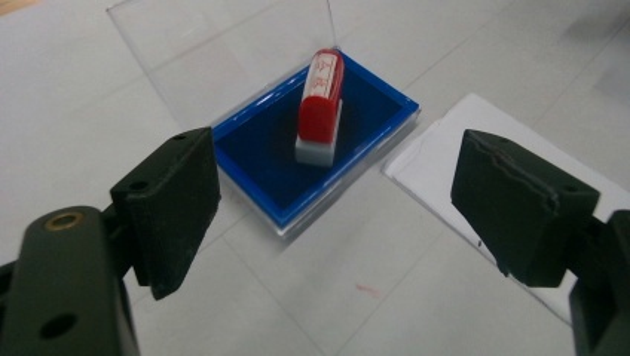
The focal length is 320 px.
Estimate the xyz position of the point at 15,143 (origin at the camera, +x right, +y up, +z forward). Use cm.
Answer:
(-20.5, 2.4, 21.9)

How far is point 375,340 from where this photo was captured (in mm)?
166

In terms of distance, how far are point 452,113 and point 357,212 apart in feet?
0.375

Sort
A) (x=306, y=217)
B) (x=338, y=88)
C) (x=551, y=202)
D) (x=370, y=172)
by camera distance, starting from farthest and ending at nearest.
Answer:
(x=370, y=172), (x=306, y=217), (x=338, y=88), (x=551, y=202)

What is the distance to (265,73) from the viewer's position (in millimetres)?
261

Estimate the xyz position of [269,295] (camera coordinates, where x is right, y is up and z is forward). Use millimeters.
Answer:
(-24, -65, 176)

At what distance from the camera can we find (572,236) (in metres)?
0.070

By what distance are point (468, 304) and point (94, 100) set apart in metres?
0.290

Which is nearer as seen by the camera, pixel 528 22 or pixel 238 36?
pixel 238 36

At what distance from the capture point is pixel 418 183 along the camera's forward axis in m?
0.211

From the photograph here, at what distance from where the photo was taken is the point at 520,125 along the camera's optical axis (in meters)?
0.243

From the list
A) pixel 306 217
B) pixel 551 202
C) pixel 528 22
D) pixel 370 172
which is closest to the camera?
pixel 551 202

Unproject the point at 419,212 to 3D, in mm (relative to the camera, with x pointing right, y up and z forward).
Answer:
(67, -23, 204)

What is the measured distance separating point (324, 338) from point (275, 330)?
0.026 m

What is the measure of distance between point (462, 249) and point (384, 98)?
116 millimetres

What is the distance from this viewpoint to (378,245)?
19.2cm

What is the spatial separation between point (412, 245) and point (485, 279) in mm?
44

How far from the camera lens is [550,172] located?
77 mm

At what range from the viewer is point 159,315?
0.554ft

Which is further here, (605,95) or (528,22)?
(528,22)

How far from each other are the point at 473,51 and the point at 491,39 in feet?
0.092

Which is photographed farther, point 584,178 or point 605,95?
point 605,95

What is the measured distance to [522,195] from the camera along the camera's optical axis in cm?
7.6
